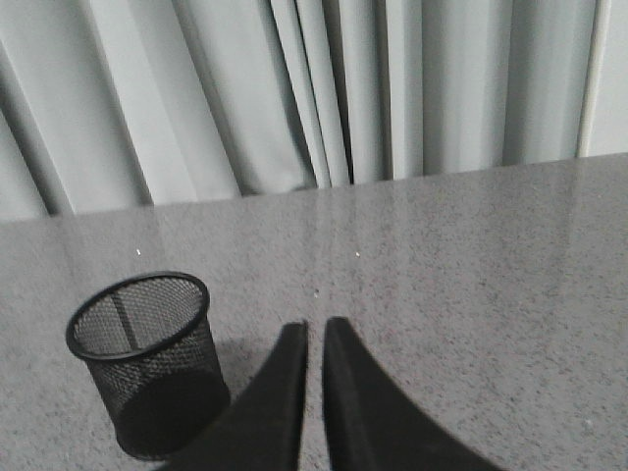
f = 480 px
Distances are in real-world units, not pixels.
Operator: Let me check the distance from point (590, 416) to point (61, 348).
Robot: Best guess: 429mm.
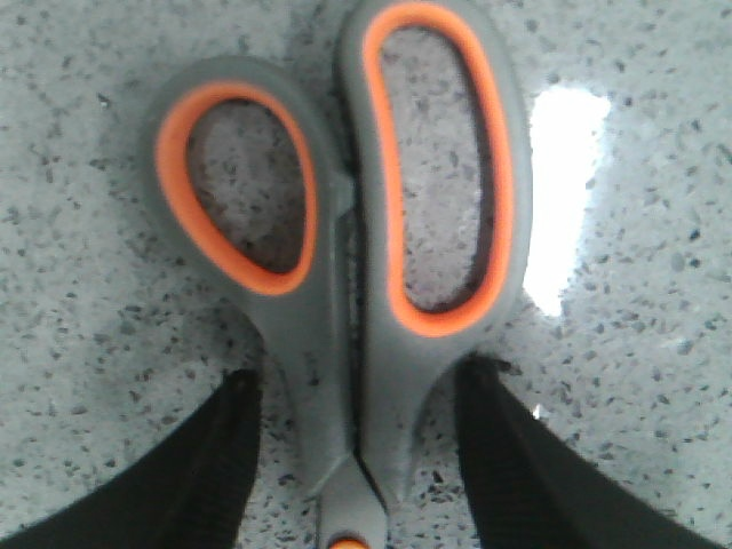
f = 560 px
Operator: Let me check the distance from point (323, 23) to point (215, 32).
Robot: Best guess: 22mm.
